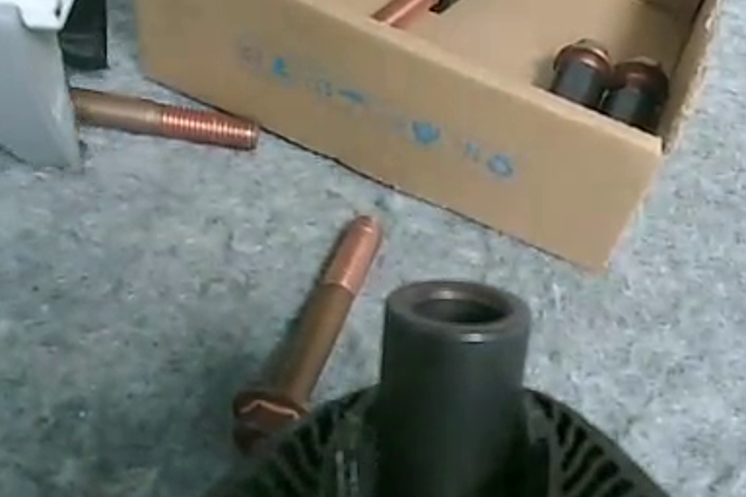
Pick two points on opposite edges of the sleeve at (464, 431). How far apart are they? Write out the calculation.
Physical span ≈ 2.0 cm
Opposite edges: (371, 424), (516, 436)
Apparent span = √((516 − 371)² + (436 − 424)²) = 145 px
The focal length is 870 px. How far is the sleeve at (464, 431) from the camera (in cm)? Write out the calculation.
Depth = focal length × physical span ÷ apparent span = 870 × 2.0 ÷ 145 = 12.0 cm
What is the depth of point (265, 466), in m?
0.104
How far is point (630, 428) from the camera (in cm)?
22.3
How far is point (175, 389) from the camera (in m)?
0.205
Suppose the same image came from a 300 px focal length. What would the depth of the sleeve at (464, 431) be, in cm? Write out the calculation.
Depth = focal length × physical span ÷ apparent span = 300 × 2.0 ÷ 145 = 4.1 cm
